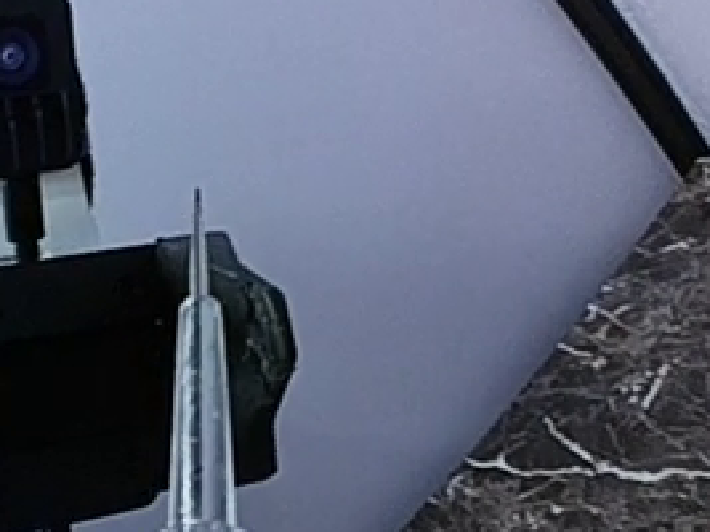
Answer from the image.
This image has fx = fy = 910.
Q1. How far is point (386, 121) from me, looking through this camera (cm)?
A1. 70.9 centimeters.

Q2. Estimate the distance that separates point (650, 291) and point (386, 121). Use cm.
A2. 24.2 centimeters.

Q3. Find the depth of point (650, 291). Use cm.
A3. 68.2 centimeters.

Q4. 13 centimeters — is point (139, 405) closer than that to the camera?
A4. Nope.

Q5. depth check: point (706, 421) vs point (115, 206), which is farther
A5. Point (115, 206).

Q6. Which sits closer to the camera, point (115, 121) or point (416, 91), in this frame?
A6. Point (115, 121).

